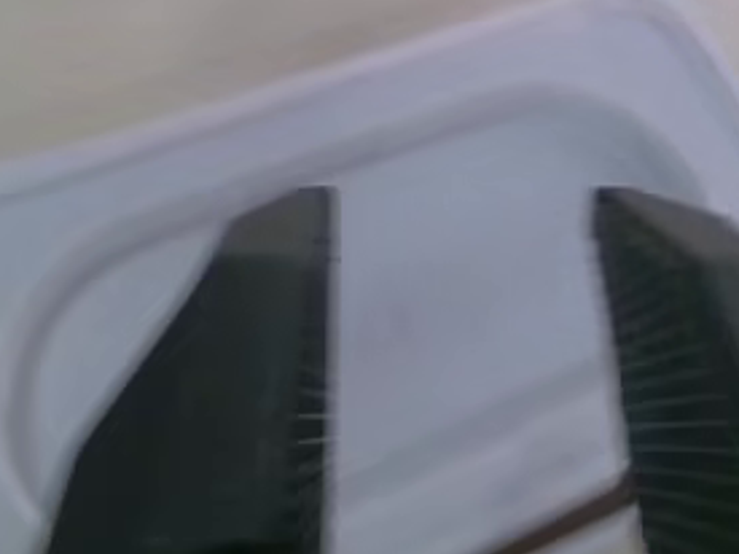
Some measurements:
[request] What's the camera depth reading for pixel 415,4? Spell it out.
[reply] Twenty-five centimetres
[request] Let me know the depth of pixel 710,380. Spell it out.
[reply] Seven centimetres
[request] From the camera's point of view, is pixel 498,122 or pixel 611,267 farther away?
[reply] Pixel 498,122
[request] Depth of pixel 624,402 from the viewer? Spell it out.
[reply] Nine centimetres
